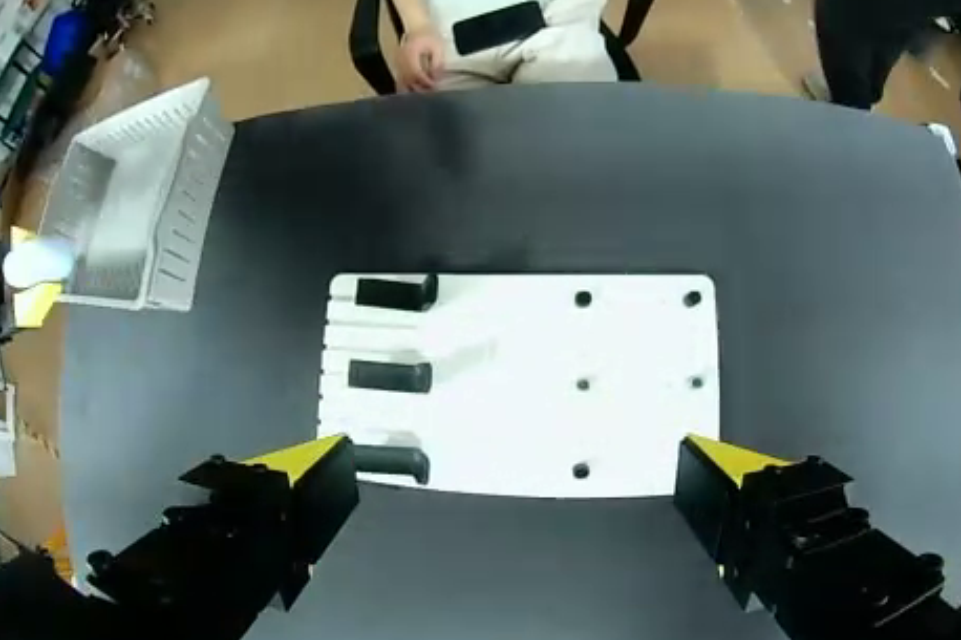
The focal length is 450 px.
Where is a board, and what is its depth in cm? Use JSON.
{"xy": [538, 376], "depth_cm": 30.7}
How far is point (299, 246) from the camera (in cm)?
35.5
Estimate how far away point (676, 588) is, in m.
0.26
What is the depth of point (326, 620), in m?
0.27
